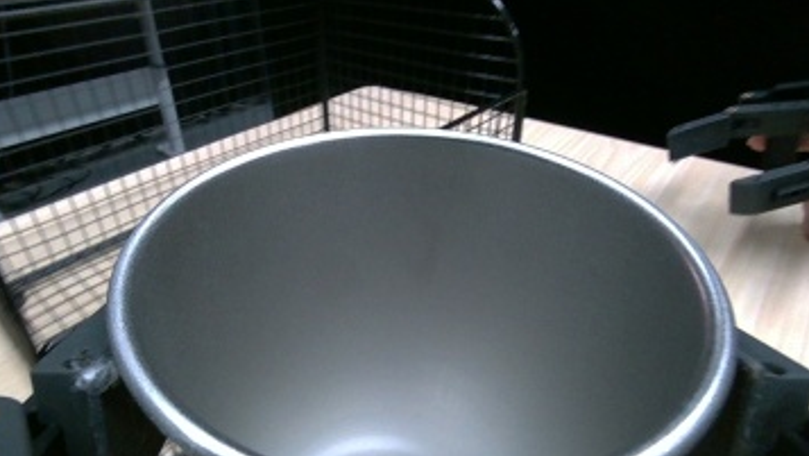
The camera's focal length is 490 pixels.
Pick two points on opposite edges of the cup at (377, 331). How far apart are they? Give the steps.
Physical span ≈ 7.3 cm
Endpoints: (109, 331), (733, 331)
Apparent span = 733 − 109 = 624 px
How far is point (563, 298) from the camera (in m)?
0.088
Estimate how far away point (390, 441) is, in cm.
14.3
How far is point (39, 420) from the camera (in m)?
0.066
